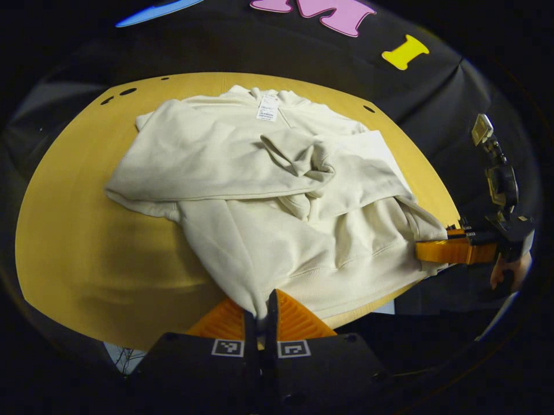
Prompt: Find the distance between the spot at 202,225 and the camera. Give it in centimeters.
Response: Approximately 15.8cm

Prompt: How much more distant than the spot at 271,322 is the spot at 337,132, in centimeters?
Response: Approximately 26.8cm

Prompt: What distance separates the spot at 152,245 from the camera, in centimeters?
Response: Approximately 15.6cm

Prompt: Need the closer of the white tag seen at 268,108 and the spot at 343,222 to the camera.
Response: The spot at 343,222

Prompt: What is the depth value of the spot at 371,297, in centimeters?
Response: Approximately 18.0cm

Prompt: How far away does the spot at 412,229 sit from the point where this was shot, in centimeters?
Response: Approximately 22.3cm

